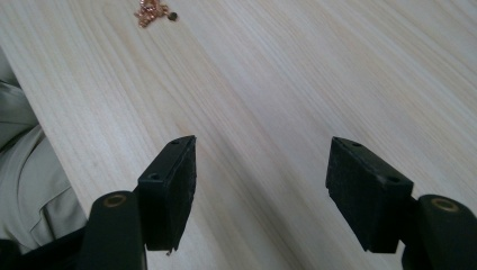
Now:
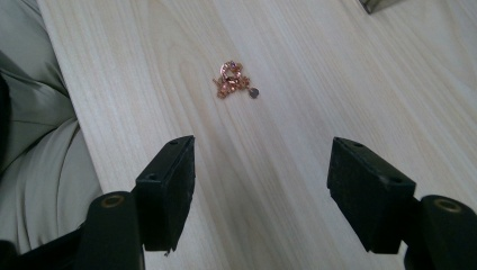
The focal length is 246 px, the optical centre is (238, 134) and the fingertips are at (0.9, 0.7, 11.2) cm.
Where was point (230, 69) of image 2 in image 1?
[148, 1]
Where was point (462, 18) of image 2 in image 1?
out of view
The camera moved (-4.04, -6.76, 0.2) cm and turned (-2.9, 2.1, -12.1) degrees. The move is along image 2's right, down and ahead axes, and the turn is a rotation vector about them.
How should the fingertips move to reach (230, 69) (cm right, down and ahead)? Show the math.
In image 1: (148, 1)
Lens distortion: small
Corrected for the turn = (148, 1) rotated by (2.9, -2.1, 12.1) degrees = (167, -35)
Disparity in y = -35 - 69 = -104 px
Pixels from centre = -35 - 134 = -169 px
Depth = (focal length · move down - pixels from centre · move ahead) / disparity = (246 · (-6.76) - (-169) · 0.2) / (-104) = (-1662.96 - (-33.8)) / (-104) = -1629.16 / (-104) = 15.7 cm
Right of the camera = (x - centre x) · depth / focal length = (230 - 238) · 15.7 / 246 = -0.5 cm
Down from the camera = (y - centre y) · depth / focal length = (69 - 134) · 15.7 / 246 = -4.1 cm
Offset = (right, down, depth) - fingertips = (-0.5, -4.1, 15.7) - (0.9, 0.7, 11.2) = (-1.4, -4.8, 4.5) cm
Between the fingers? no
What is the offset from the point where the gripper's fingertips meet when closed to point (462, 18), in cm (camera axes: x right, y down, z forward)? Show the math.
In image 1: out of view, so can't triangulate
Depth ≈ 17.0 cm
Right of the camera ≈ 15.7 cm
Down from the camera ≈ -8.1 cm
Offset = (right, down, depth) - fingertips = (15.7, -8.1, 17.0) - (0.9, 0.7, 11.2) = (14.8, -8.8, 5.8) cm
Between the fingers? no
